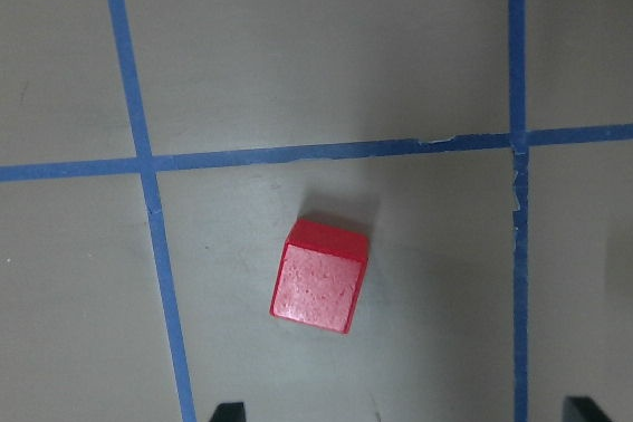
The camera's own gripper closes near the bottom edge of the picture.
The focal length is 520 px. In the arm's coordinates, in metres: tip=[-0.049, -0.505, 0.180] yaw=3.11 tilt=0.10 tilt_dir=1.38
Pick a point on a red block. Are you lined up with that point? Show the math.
Red block: pixel (324, 261)
Where the gripper would land: (384, 251)
Error right in the picture ≈ -0.035 m
Error up in the picture ≈ 0.008 m
Picture right, in the arm's axes = (cos(yaw), sin(yaw)) = (cos(3.11), sin(3.11)) = (-1.000, 0.032)
Picture up, in the arm's axes = (-sin(yaw), cos(yaw)) = (-0.032, -1.000)
Move = error right × picture right + error up × picture up = -0.035 × (-1.000, 0.032) + 0.008 × (-0.032, -1.000) = (0.035, -0.009) m
Goal = tip + move = (-0.049, -0.505) + (0.035, -0.009) = (-0.014, -0.514) m
Length of the move = √(0.035² + (-0.009)²) = 0.036 m
Lined up (within 0.02 m)? 0.036 ≥ 0.02, so no
